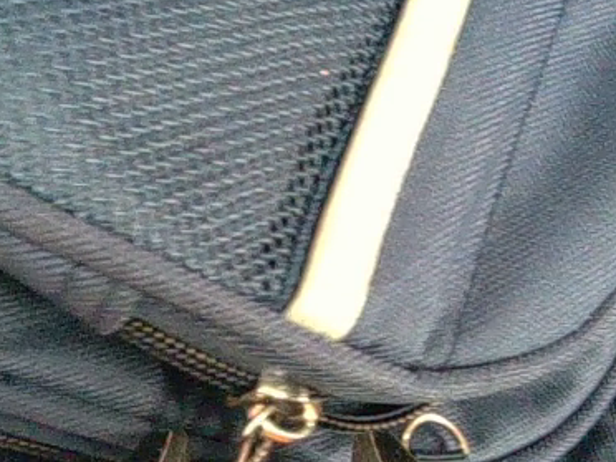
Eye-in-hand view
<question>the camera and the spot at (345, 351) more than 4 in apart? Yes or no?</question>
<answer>no</answer>
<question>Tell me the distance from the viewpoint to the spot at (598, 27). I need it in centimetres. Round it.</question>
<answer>roughly 13 cm</answer>
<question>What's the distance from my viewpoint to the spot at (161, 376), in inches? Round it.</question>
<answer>roughly 4 in</answer>
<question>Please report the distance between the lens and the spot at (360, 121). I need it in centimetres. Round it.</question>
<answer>roughly 9 cm</answer>
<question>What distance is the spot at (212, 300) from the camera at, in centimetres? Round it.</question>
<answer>roughly 7 cm</answer>
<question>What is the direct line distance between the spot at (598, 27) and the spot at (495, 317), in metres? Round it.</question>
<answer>roughly 0.07 m</answer>
